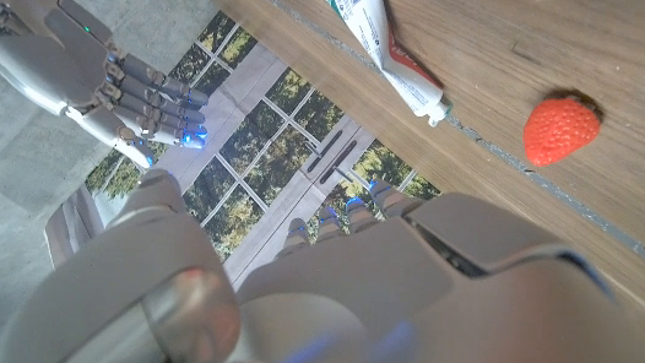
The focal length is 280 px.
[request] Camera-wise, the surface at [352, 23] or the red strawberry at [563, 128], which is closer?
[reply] The red strawberry at [563, 128].
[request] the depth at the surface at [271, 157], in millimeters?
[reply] Around 708 millimeters.
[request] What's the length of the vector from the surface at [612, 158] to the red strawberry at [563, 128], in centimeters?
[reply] Around 6.4 centimeters.
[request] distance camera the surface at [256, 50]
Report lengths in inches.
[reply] Around 32.3 inches.
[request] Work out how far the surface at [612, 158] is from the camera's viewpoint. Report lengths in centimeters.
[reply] Around 21.9 centimeters.
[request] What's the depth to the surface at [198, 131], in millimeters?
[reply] Around 313 millimeters.
